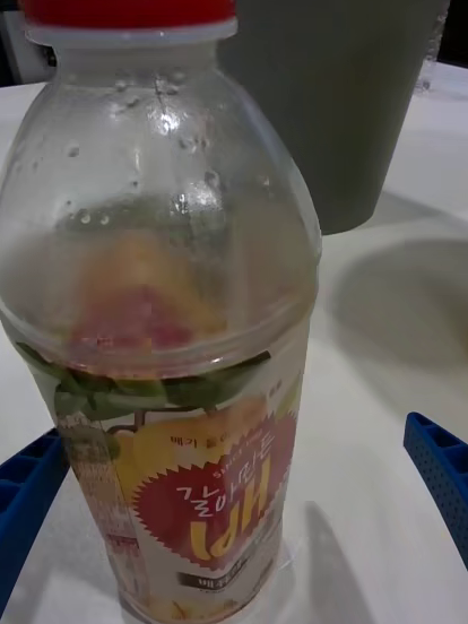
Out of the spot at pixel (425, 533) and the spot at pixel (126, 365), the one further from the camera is the spot at pixel (425, 533).
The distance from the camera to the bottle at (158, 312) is 0.070 m.
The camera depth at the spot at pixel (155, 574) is 0.132 m.
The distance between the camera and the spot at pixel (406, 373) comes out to 0.262 m.
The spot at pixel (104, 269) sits 0.068 m from the camera.
